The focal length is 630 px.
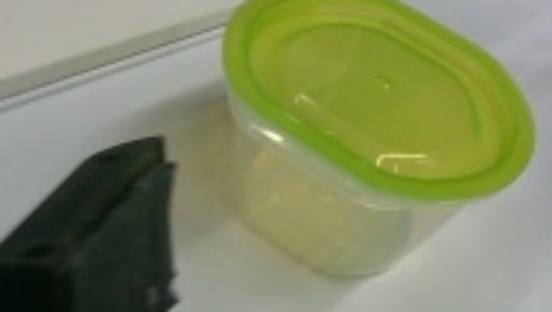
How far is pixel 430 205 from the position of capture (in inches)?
6.54

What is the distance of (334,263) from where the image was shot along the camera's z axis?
211mm

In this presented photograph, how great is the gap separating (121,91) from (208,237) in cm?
7.7

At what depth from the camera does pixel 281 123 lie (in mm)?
169

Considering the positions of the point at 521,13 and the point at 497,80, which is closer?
the point at 497,80

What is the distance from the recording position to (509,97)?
21.1 cm

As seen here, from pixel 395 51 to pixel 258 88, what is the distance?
66 millimetres

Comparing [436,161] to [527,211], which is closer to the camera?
[436,161]

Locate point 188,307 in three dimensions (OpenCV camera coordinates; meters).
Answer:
(-0.026, 0.046, 0.192)

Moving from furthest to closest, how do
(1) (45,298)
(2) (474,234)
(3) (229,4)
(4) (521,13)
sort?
(4) (521,13)
(3) (229,4)
(2) (474,234)
(1) (45,298)

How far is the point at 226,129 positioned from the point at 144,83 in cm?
3.9

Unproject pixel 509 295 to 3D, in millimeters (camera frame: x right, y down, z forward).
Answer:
(88, 53, 231)

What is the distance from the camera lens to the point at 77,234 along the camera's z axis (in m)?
0.074

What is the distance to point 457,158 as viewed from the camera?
188mm

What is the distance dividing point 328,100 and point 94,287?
5.06 inches

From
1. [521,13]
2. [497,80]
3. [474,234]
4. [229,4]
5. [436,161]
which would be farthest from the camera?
[521,13]

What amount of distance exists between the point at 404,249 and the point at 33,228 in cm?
16.5

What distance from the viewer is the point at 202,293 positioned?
0.646 feet

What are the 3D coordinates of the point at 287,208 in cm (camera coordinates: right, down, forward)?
(0.4, 1.7, 20.4)

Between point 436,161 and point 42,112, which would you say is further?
point 42,112

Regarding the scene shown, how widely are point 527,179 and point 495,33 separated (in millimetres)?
134

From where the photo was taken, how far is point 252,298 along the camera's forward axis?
200mm

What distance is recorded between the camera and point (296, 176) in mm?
194
